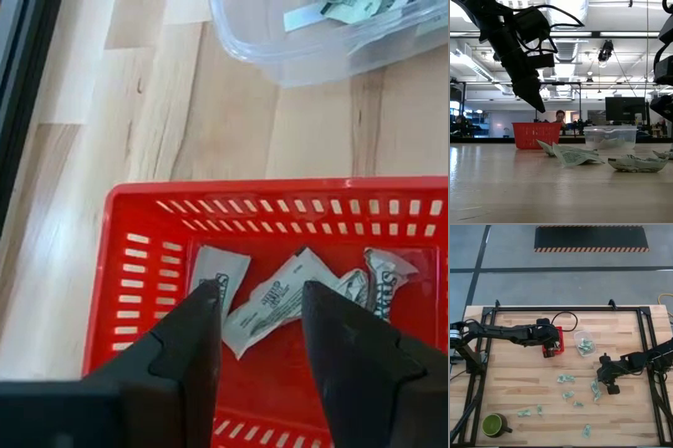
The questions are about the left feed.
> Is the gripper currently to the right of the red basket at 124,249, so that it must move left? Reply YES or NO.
YES
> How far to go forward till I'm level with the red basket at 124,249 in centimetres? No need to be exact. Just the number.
7
